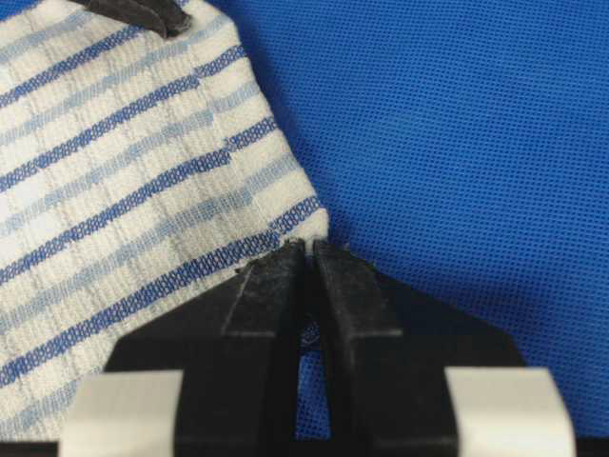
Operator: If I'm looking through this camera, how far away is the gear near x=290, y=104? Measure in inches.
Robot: I can't answer that: there isn't a gear in the photo.
